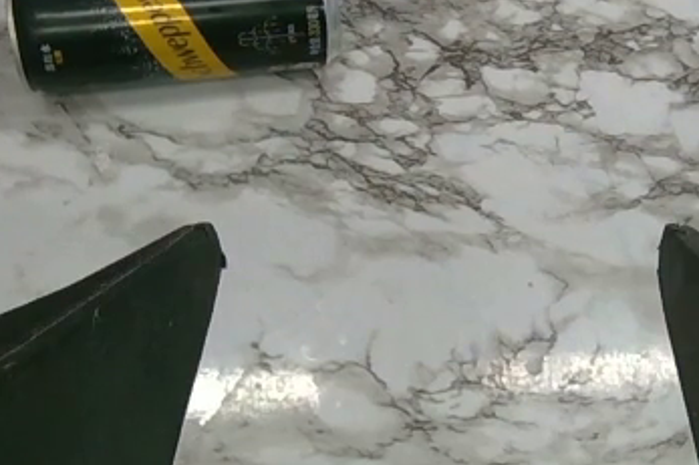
- If the camera were level and pointing due north, would the dark can at pixel <144, 23> be toward the east or west?
- west
- To line up the gripper with the dark can at pixel <144, 23>, which way, left or right, should the dark can at pixel <144, 23> be moved in the camera's view?
- right
